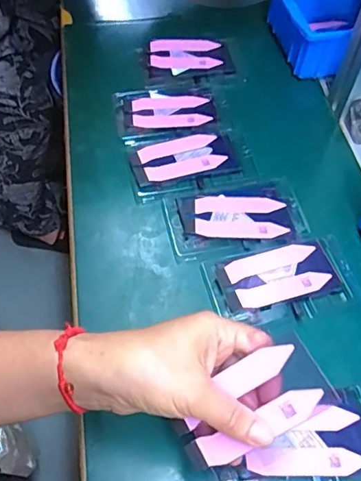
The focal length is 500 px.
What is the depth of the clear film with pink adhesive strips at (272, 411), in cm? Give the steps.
Opposite edges: (185, 446), (318, 368)
Physical size ≈ 9.7 cm
Size in the image = sqrt((318 - 185)^2 + (446 - 368)^2) = 154 px
Depth = focal length * physical size / size in the image = 500 * 9.7 / 154 = 31.5 cm
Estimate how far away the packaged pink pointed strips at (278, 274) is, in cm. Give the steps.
Opposite edges: (220, 290), (331, 262)
Physical size ≈ 10.1 cm
Size in the image = sqrt((331 - 220)^2 + (290 - 262)^2) = 114 px
Depth = focal length * physical size / size in the image = 500 * 10.1 / 114 = 44.3 cm
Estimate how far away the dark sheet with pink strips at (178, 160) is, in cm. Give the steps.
Opposite edges: (132, 168), (232, 149)
Physical size ≈ 10.6 cm
Size in the image = sqrt((232 - 132)^2 + (168 - 149)^2) = 102 px
Depth = focal length * physical size / size in the image = 500 * 10.6 / 102 = 52.0 cm
